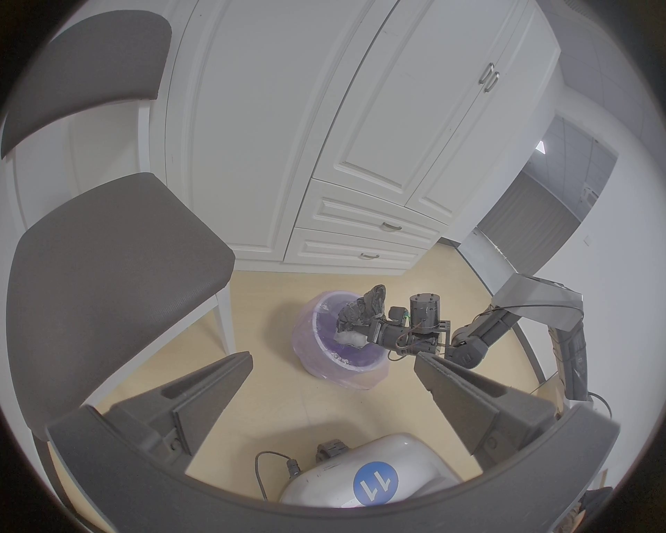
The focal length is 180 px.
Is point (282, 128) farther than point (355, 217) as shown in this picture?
No

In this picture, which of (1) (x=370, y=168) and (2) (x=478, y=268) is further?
(2) (x=478, y=268)

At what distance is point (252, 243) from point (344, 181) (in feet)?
1.25

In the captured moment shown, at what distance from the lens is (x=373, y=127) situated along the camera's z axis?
0.41 m

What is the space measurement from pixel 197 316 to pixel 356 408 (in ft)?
1.91

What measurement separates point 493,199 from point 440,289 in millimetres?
1592

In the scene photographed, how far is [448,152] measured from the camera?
0.52 m

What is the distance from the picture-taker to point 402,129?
429 mm

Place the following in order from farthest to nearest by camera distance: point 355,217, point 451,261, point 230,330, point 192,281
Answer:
point 451,261, point 355,217, point 230,330, point 192,281

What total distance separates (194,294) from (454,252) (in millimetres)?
2601

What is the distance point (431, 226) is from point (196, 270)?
36.97 inches

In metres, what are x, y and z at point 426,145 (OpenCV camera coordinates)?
(0.312, -0.403, 0.484)

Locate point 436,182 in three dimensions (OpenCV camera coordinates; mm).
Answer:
(416, -339, 616)

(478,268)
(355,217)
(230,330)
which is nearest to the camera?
(230,330)

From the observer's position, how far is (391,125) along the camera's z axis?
41.4 cm

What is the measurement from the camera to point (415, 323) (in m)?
0.31

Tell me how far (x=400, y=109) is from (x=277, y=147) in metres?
0.35

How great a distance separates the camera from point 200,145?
1.045ft

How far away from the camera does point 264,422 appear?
393 millimetres

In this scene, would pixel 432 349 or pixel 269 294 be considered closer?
pixel 432 349

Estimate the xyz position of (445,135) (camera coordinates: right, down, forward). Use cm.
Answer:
(38.3, -44.6, 46.2)

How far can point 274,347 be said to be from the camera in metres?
0.56

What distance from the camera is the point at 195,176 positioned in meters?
0.37
